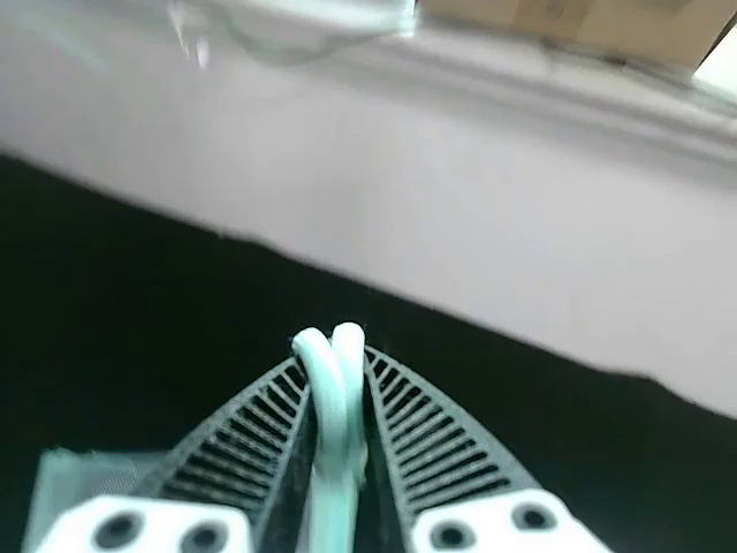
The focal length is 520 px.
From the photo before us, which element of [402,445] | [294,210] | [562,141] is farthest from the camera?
[294,210]

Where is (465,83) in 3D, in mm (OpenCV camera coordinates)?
(74, -138, 388)

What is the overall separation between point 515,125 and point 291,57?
182mm

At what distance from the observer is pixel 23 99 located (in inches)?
22.76

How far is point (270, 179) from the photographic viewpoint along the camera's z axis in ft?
1.729

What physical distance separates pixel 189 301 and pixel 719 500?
1.674 ft

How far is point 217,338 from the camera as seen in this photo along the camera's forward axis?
511 mm

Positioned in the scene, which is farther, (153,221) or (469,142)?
(153,221)

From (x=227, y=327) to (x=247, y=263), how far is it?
9.5cm

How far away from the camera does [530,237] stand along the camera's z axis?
456mm

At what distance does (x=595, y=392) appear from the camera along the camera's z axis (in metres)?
0.495

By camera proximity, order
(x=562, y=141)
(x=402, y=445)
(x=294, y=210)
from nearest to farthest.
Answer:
(x=402, y=445) → (x=562, y=141) → (x=294, y=210)

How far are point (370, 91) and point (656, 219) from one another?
245 mm

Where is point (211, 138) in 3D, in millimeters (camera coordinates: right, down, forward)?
(-153, -131, 519)

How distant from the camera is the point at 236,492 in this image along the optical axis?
8.7 cm

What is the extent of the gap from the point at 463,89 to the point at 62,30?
379 mm

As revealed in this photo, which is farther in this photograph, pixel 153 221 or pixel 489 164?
pixel 153 221

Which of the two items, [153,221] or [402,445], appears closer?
[402,445]

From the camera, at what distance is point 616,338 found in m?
0.500

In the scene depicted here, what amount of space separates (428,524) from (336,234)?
0.477 m

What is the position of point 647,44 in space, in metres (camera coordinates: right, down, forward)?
(0.198, -0.159, 0.367)

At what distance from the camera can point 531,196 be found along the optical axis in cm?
42.9

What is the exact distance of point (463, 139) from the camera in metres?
0.416
